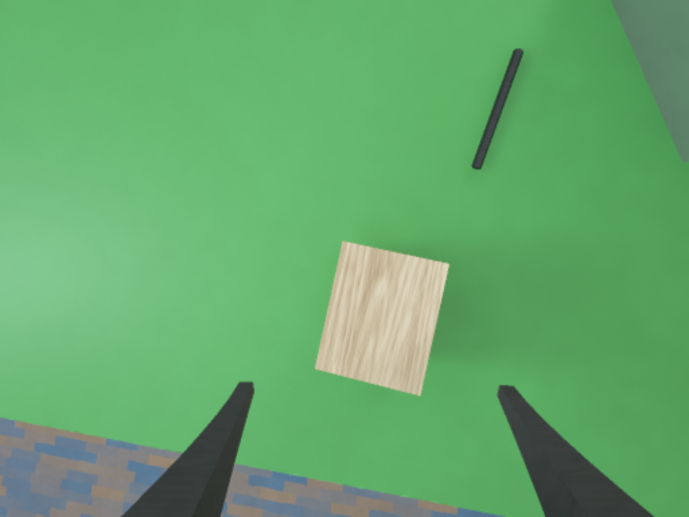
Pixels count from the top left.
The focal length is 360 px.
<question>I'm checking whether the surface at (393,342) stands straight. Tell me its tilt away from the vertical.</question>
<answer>~90°</answer>
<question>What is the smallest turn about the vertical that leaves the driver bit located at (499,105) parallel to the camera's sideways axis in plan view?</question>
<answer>~70°</answer>
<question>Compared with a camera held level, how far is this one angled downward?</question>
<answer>~84°</answer>
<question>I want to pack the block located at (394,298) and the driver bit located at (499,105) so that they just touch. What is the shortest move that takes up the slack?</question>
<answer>~2.7 inches</answer>
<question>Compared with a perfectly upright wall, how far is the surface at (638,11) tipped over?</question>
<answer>~0°</answer>
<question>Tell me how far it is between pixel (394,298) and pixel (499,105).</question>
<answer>~5.8 inches</answer>
